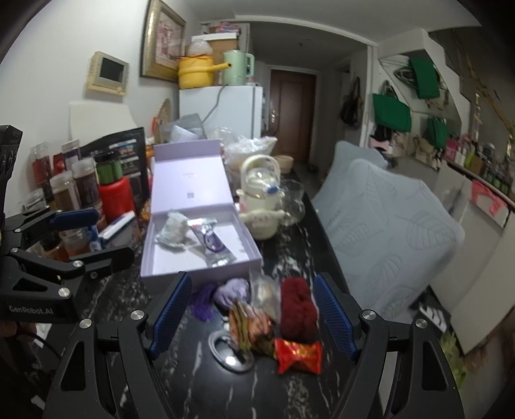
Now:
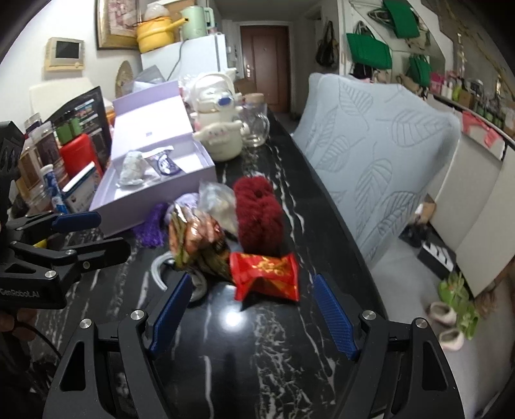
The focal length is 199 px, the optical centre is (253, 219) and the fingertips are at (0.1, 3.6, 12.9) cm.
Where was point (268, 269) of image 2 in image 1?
[303, 354]
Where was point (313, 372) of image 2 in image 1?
[323, 417]
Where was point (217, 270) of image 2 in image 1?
[265, 350]
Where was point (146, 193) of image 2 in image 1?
[198, 273]
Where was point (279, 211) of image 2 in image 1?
[316, 313]
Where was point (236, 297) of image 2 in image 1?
[277, 370]
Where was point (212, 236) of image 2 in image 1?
[267, 330]
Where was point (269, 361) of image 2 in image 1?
[297, 411]
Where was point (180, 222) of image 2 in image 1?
[241, 315]
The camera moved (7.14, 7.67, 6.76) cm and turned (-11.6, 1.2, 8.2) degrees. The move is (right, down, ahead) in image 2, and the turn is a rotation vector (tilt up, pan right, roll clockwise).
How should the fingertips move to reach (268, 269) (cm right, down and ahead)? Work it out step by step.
Same point in image 1: (303, 354)
Lens distortion: too large to triangulate
Depth by eye ≈ 18.3 cm
Right of the camera = (x - centre x) × depth / focal length = (268 - 253) × 18.3 / 199 = 1.4 cm
Down from the camera = (y - centre y) × depth / focal length = (269 - 219) × 18.3 / 199 = 4.6 cm
Offset = (right, down, depth) - fingertips = (1.4, 4.6, 18.3) - (0.1, 3.6, 12.9) = (1.3, 1.0, 5.4) cm
Between the fingers? no
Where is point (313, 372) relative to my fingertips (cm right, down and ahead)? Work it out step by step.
Same point in image 1: (323, 417)
Lens distortion: too large to triangulate
Depth by eye ≈ 13.2 cm
Right of the camera ≈ 5.3 cm
Down from the camera ≈ 13.5 cm
Offset = (right, down, depth) - fingertips = (5.3, 13.5, 13.2) - (0.1, 3.6, 12.9) = (5.2, 9.9, 0.3) cm
Between the fingers? no
